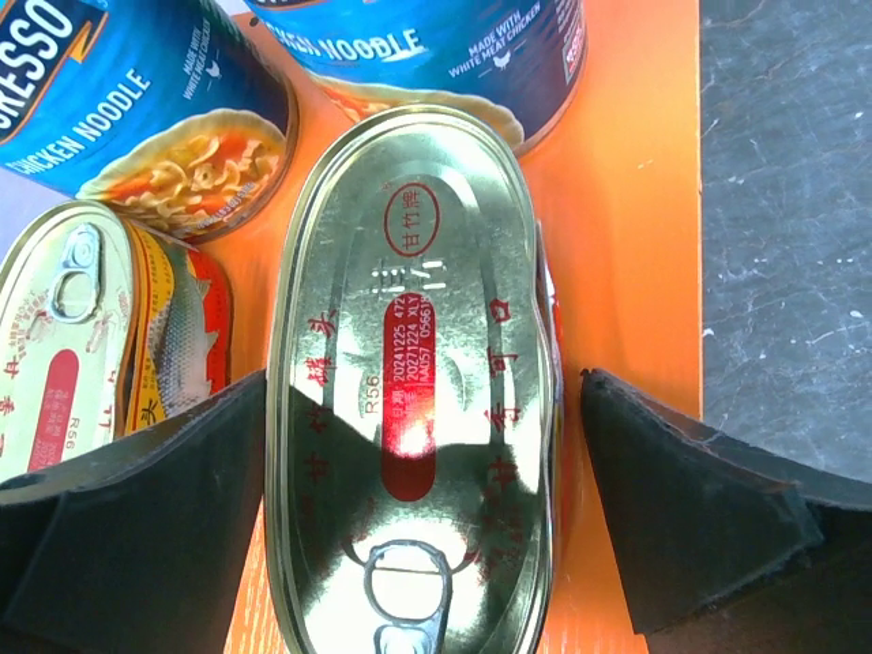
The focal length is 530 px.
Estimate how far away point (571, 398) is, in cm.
15.1
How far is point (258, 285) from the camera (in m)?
0.194
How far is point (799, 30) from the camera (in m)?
0.483
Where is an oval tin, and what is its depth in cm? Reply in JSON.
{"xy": [413, 378], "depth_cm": 12.8}
